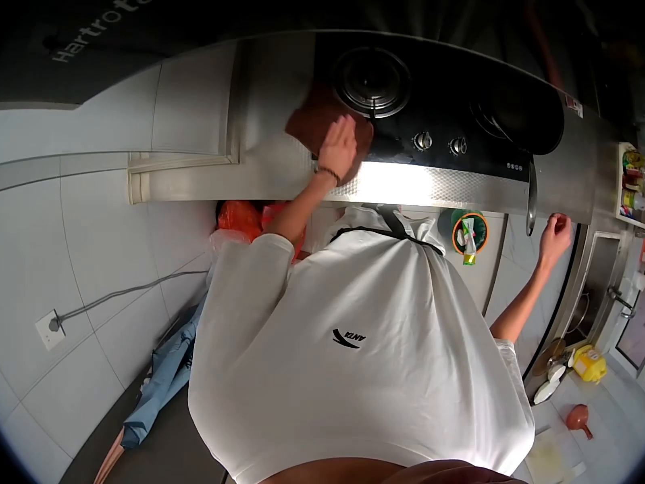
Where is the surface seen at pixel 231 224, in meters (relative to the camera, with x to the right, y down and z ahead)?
(-0.455, -0.088, 1.188)

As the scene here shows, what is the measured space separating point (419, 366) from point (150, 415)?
741 millimetres

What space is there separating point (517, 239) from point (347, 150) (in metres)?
1.29

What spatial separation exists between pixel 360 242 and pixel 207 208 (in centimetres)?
107.5

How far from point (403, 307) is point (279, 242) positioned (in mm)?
236

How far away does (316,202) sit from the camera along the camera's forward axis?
0.55m

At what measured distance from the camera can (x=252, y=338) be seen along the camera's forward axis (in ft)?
0.80

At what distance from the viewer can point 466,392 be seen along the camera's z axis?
19.8cm

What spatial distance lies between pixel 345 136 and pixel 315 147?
0.08 m

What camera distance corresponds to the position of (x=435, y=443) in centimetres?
14.6

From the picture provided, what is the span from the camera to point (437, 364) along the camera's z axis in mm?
228

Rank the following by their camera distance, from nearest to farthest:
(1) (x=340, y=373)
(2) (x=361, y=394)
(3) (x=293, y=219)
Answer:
(2) (x=361, y=394) < (1) (x=340, y=373) < (3) (x=293, y=219)

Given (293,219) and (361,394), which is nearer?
(361,394)

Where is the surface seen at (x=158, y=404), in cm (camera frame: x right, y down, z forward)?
(-47.8, 47.0, 48.5)

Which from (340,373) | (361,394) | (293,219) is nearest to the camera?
(361,394)

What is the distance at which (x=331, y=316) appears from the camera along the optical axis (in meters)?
0.29

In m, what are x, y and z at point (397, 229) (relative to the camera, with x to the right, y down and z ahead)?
(0.182, -0.029, 0.586)

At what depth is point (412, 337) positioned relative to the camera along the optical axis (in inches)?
10.27

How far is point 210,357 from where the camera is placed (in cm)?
21.1

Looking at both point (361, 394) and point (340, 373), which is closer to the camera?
point (361, 394)

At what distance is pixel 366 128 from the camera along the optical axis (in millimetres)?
589

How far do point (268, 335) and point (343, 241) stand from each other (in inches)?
9.51
